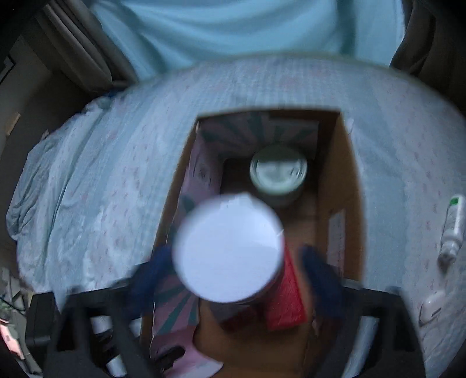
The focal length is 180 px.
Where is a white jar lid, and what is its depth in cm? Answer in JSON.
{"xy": [229, 244], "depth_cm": 7.8}
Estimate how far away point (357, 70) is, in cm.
26.1
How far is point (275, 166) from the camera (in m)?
0.196
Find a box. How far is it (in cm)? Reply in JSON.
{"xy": [326, 218], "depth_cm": 17.1}
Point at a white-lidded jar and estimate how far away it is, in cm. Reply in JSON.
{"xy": [277, 168], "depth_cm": 19.4}
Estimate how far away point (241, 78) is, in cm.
34.3
